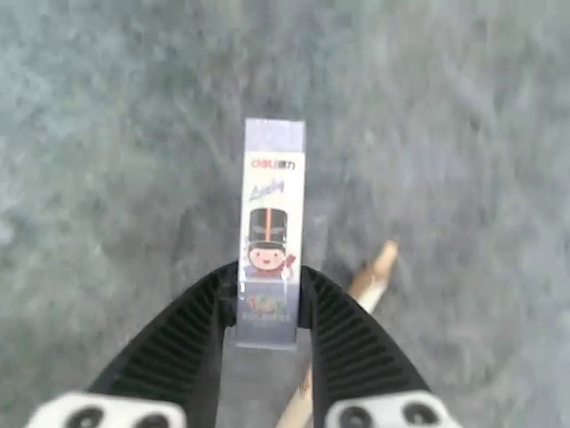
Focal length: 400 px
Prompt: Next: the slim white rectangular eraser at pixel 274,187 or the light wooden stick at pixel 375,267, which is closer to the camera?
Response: the slim white rectangular eraser

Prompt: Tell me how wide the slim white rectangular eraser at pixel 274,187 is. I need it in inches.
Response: about 0.7 in

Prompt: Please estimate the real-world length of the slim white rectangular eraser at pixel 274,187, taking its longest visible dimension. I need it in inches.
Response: about 2.7 in

